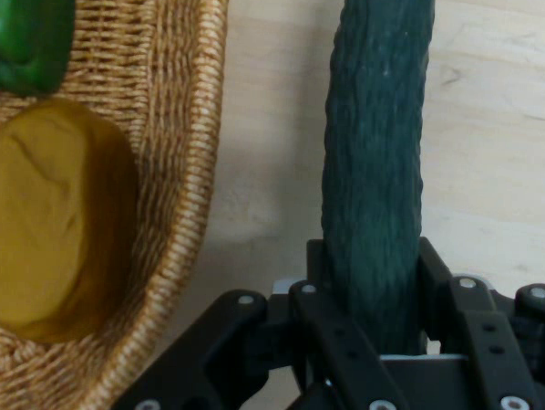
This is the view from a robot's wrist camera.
[INFO] the spot at (x=505, y=246) → the cucumber at (x=377, y=152) length: 4.1 inches
[INFO] the cucumber at (x=377, y=152) depth estimate: 6.6 inches
[INFO] camera depth of the spot at (x=492, y=142): 9.8 inches
[INFO] farther-by the spot at (x=313, y=168) vs the spot at (x=151, y=409): 5.9 inches
[INFO] the spot at (x=210, y=138) depth: 7.1 inches
[INFO] depth reading for the spot at (x=56, y=155): 7.8 inches
[INFO] Euclidean the spot at (x=313, y=168)–the spot at (x=210, y=138): 3.2 inches
[INFO] camera-to-spot at (x=66, y=126) distance: 8.0 inches
